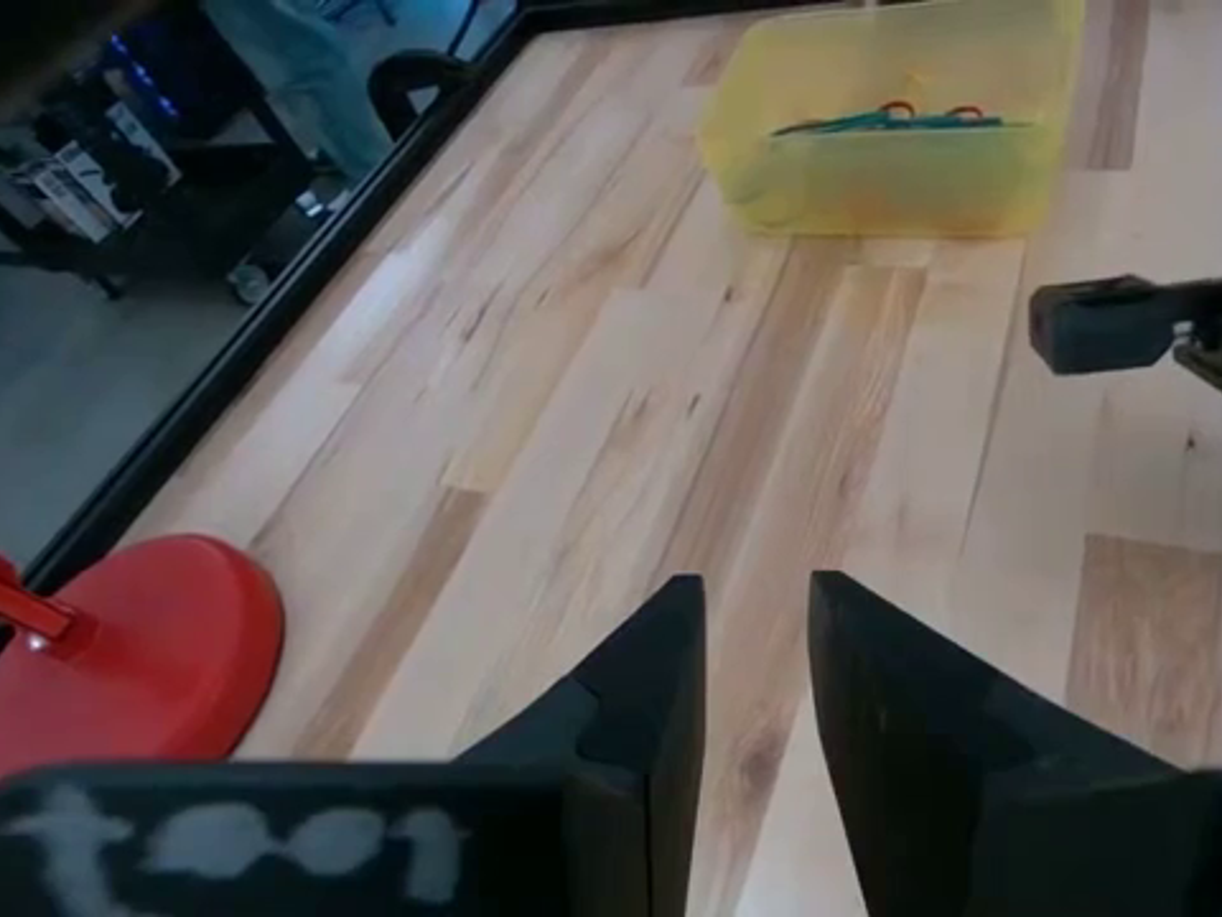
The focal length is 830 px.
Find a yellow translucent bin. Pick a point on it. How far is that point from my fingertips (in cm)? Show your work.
Where the fingertips would meet: pixel (764, 611), depth: about 11.0 cm
Yellow translucent bin: pixel (963, 52), depth: about 46.8 cm
Forward = object depth - fingertip depth = 46.8 - 11.0 = 35.8 cm
Right of the fingertips: about 14.7 cm
Down from the fingertips: about -25.6 cm
Straight-line distance = sqrt(forward^2 + right^2 + down^2) = sqrt(35.8^2 + 14.7^2 + (-25.6)^2) = 46.4 cm
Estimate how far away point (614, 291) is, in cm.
48.4
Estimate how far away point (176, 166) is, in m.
2.39
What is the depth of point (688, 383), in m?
0.42
